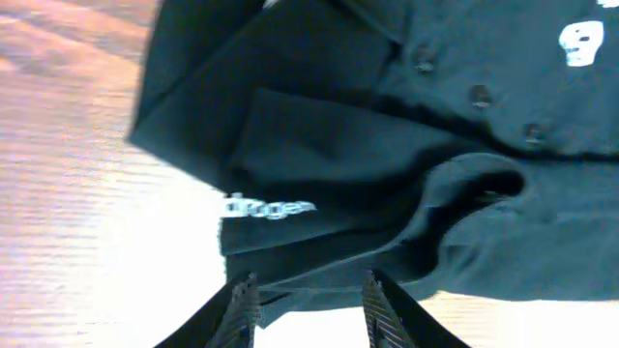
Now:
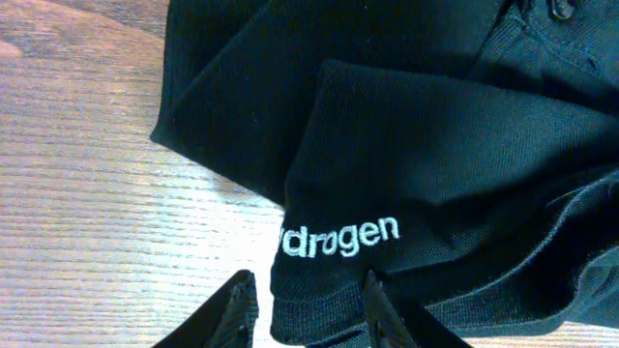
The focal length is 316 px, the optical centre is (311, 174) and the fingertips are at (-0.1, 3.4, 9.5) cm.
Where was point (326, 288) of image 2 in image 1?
[255, 242]
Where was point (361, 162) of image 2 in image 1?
[284, 161]
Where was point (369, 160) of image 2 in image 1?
[290, 160]
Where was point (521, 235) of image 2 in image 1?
[399, 215]
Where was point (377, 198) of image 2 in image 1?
[294, 183]
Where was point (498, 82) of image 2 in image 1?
[383, 109]
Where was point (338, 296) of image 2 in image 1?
[266, 250]
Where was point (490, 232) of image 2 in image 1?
[377, 211]
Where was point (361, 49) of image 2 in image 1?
[287, 83]
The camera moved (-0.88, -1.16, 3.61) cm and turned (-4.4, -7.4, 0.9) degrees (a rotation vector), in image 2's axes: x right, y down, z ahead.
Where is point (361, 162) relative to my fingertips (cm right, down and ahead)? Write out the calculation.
Same point in image 1: (284, 161)
Lens distortion: small
Without the rotation = (284, 161) rotated by (4.4, 7.4, -0.9) degrees = (324, 137)
Parallax in x = 324 - 361 = -37 px
Pixels from centre = 324 - 311 = 13 px
Depth = (focal length * move right - pixels from centre * move ahead) / parallax = (316 * (-0.88) - 13 * 3.61) / (-37) = (-278.08 - 46.93) / (-37) = -325.01 / (-37) = 8.8 cm
Right of the camera = (x - centre x) * depth / focal length = (361 - 311) * 8.8 / 316 = 1.4 cm
Down from the camera = (y - centre y) * depth / focal length = (162 - 174) * 8.8 / 316 = -0.3 cm
Offset = (right, down, depth) - fingertips = (1.4, -0.3, 8.8) - (-0.1, 3.4, 9.5) = (1.5, -3.7, -0.7) cm
Between the fingers? no
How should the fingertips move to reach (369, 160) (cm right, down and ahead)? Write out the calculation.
Same point in image 1: (290, 160)
Lens distortion: small
Without the rotation = (290, 160) rotated by (4.4, 7.4, -0.9) degrees = (330, 136)
Parallax in x = 330 - 369 = -39 px
Pixels from centre = 330 - 311 = 19 px
Depth = (focal length * move right - pixels from centre * move ahead) / parallax = (316 * (-0.88) - 19 * 3.61) / (-39) = (-278.08 - 68.59) / (-39) = -346.67 / (-39) = 8.9 cm
Right of the camera = (x - centre x) * depth / focal length = (369 - 311) * 8.9 / 316 = 1.6 cm
Down from the camera = (y - centre y) * depth / focal length = (160 - 174) * 8.9 / 316 = -0.4 cm
Offset = (right, down, depth) - fingertips = (1.6, -0.4, 8.9) - (-0.1, 3.4, 9.5) = (1.7, -3.8, -0.6) cm
Between the fingers? no
